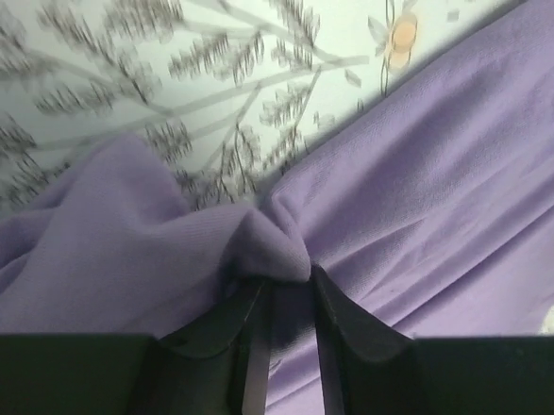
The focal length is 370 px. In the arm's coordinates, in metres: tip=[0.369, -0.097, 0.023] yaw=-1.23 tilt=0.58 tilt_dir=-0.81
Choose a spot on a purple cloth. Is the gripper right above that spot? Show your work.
Purple cloth: at (427, 257)
Spot straight below the gripper: (291, 274)
Gap right in the picture ≈ 0.079 m
Gap up in the picture ≈ -0.023 m (measured parallel to the ground, though from here the point appears above the landing spot)
Picture right, in the arm's axes = (cos(yaw), sin(yaw)) = (cos(-1.23), sin(-1.23)) = (0.334, -0.942)
Picture up, in the arm's axes = (-sin(yaw), cos(yaw)) = (0.942, 0.334)
Move = gap right * picture right + gap up * picture up = 0.079 * (0.334, -0.942) + (-0.023) * (0.942, 0.334) = (0.005, -0.082) m
New position = tip + move = (0.369, -0.097) + (0.005, -0.082) = (0.374, -0.179) m
Distance to move = sqrt(0.005^2 + (-0.082)^2) = 0.082 m
Lined up (within 0.02 m)? 0.082 >= 0.02, so no
